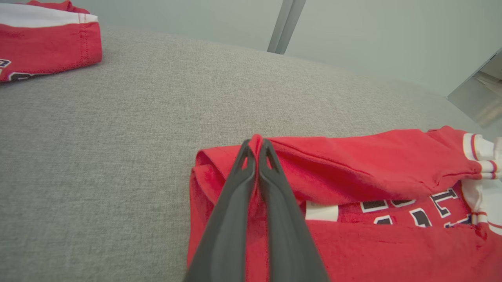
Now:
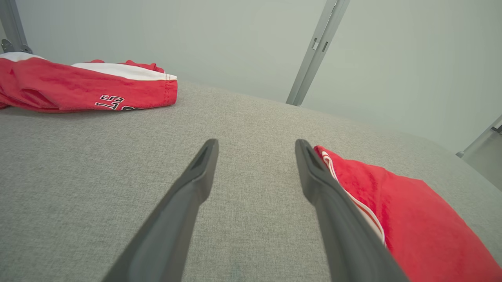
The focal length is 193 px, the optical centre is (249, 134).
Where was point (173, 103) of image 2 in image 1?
[99, 60]
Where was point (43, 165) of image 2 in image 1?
out of view
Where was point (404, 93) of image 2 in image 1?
[399, 33]
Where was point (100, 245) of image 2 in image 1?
out of view
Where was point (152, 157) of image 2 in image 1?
[59, 157]
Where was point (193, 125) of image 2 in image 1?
[133, 92]
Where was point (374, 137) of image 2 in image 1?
[375, 89]
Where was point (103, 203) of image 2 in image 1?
out of view
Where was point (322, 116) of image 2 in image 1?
[314, 66]
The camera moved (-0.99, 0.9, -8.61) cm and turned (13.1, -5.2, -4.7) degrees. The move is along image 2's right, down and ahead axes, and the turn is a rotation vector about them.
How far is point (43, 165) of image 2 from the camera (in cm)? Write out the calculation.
In image 1: out of view, so can't triangulate
Estimated depth: about 17.9 cm
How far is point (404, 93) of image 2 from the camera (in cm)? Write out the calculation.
In image 1: (399, 33)
Lens distortion: too large to triangulate
Estimated depth: about 72.1 cm
